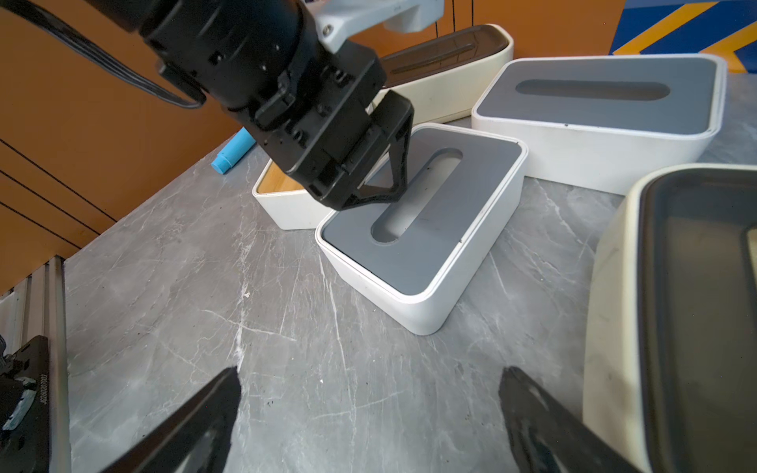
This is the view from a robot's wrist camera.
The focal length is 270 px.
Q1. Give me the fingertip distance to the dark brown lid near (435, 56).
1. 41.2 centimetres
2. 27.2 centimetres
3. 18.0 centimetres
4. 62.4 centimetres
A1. 1

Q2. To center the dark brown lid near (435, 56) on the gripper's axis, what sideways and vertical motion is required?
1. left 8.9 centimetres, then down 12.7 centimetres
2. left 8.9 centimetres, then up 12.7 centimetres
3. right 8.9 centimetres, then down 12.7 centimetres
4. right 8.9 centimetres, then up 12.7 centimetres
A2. 4

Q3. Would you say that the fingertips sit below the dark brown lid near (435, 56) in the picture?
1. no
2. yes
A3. 2

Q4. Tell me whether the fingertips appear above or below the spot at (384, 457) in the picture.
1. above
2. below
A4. 1

